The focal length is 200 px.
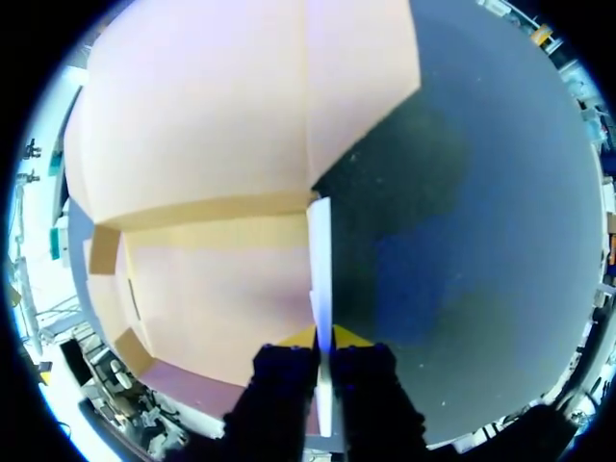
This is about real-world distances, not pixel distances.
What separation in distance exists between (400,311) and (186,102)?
0.689 ft

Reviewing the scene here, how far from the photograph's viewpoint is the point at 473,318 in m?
0.102

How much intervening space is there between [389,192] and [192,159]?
0.121m

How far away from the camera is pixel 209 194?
10.1 centimetres

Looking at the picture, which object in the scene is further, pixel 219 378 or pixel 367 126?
pixel 219 378

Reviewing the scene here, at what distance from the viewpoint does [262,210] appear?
0.336 ft

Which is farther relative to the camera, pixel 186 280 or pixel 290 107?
pixel 186 280

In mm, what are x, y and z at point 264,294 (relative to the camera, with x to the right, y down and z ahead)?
(-34, 27, 112)

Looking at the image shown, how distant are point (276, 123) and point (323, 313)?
0.326 feet

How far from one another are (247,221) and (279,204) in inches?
0.84

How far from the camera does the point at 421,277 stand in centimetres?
10.5

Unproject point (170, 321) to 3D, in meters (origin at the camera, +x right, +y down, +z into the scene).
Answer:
(-0.124, 0.061, 0.122)

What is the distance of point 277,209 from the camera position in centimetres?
10.2

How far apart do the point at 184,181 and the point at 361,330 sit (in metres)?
0.144

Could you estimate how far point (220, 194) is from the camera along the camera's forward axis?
0.100 metres

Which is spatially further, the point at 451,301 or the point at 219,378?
the point at 219,378

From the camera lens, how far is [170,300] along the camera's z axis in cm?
12.1

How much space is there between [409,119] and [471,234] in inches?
3.09

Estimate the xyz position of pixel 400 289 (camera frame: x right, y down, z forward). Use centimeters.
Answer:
(4.5, 2.4, 10.7)

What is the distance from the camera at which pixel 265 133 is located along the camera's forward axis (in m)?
0.095

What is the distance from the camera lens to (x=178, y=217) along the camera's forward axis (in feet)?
0.350
